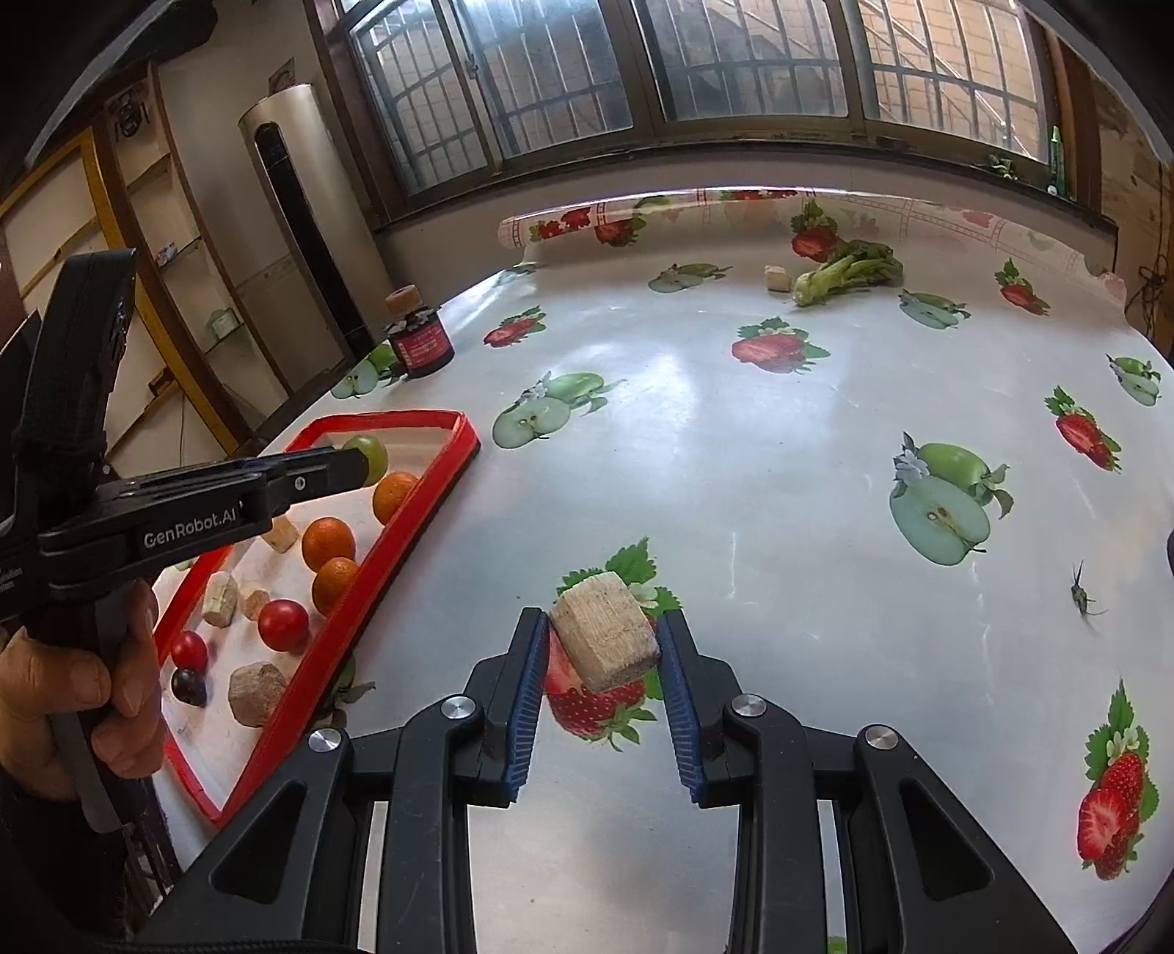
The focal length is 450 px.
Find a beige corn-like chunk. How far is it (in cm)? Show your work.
Location: (601, 624)
Edge pixels: (579, 582), (628, 681)
Size in the image = √((628 - 579)² + (681 - 582)²) = 110 px
Actual size ≈ 2.9 cm
Distance from the camera = focal length · actual size / size in the image = 450 · 2.9 / 110 = 11.9 cm
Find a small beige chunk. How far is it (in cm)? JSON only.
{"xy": [254, 687], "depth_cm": 16.9}
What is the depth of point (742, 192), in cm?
38.8
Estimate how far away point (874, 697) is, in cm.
13.8
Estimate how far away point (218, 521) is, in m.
0.094
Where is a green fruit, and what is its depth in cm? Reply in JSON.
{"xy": [373, 448], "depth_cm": 19.2}
